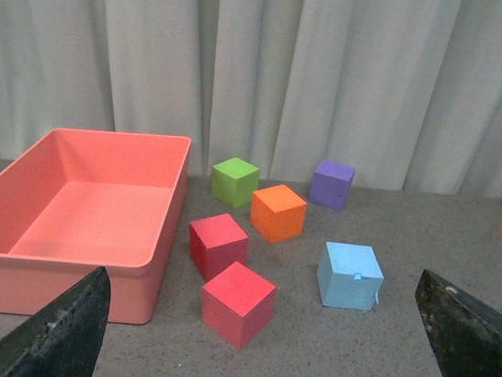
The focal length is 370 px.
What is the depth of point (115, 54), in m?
0.629
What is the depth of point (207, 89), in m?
0.663
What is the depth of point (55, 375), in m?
0.073
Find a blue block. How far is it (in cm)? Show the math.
Location: (350, 277)
Opposite edges: (317, 272), (382, 280)
Size in pixels = √((382 − 317)² + (280 − 272)²) = 65 px
True size ≈ 8.3 cm
Depth = focal length × true size / size in pixels = 370 × 8.3 / 65 = 47.2 cm
